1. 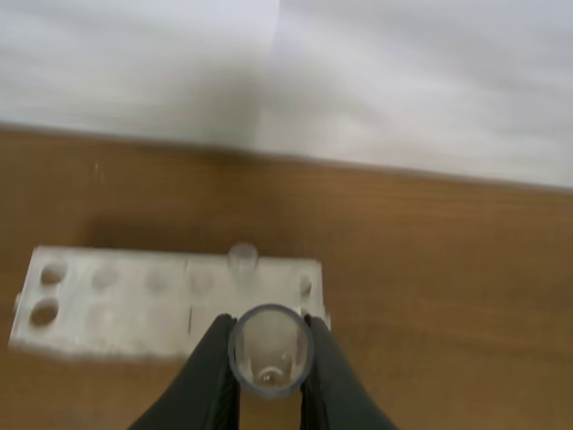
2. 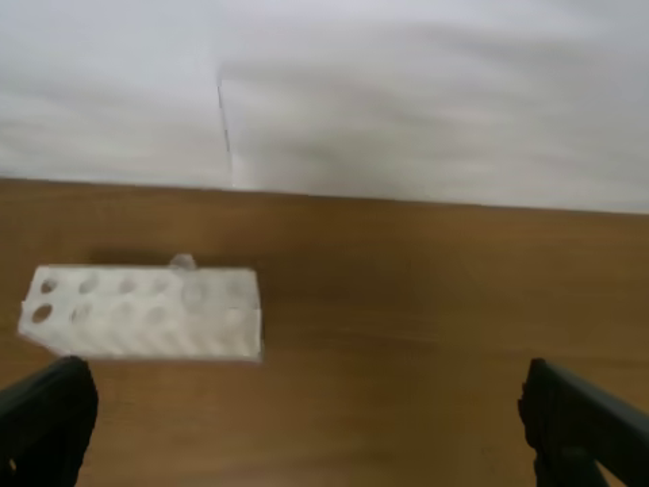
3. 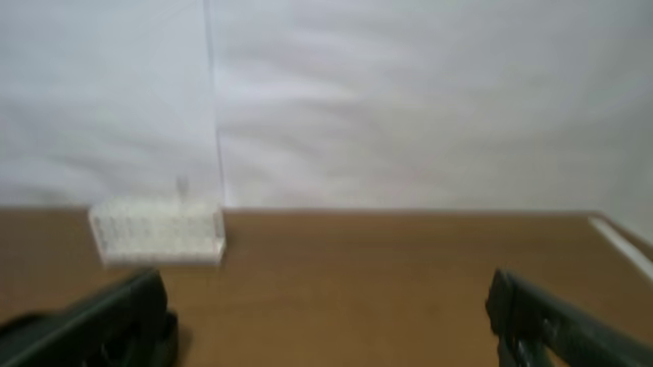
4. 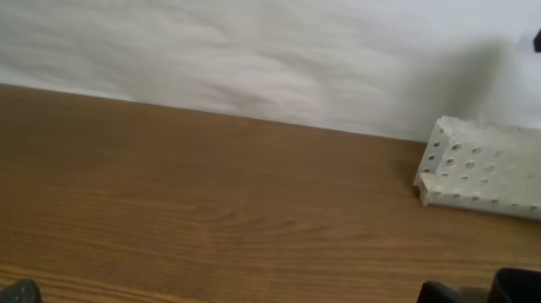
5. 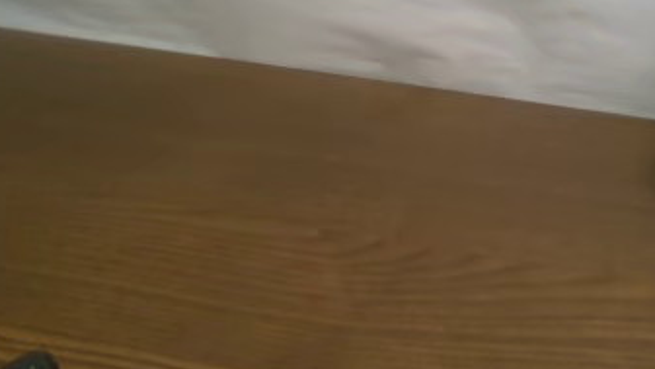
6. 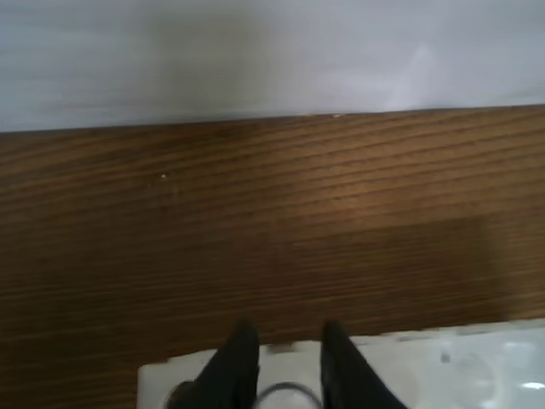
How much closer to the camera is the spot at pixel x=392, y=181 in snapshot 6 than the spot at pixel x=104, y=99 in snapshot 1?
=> 10.3 centimeters.
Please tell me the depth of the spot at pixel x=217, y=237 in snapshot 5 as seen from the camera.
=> About 41.3 centimeters.
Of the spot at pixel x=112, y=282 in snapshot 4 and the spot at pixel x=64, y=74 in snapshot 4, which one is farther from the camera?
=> The spot at pixel x=64, y=74 in snapshot 4.
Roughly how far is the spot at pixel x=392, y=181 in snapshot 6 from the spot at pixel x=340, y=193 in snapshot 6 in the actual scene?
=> About 3.5 centimeters.
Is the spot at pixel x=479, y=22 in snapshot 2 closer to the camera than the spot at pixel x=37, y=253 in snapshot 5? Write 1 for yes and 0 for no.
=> 1
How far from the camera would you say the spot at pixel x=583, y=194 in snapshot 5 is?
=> About 47.7 centimeters.
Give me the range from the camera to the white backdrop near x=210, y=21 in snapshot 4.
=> About 57.3 centimeters.
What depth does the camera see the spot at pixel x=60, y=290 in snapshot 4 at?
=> About 28.7 centimeters.
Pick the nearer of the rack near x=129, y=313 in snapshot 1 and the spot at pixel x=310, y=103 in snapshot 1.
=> The rack near x=129, y=313 in snapshot 1.
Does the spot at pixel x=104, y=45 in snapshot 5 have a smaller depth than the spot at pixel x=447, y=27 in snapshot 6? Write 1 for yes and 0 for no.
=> 0
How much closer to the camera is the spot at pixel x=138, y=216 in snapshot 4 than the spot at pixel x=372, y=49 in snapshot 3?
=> 18.0 centimeters.
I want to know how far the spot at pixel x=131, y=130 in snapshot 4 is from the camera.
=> About 54.9 centimeters.
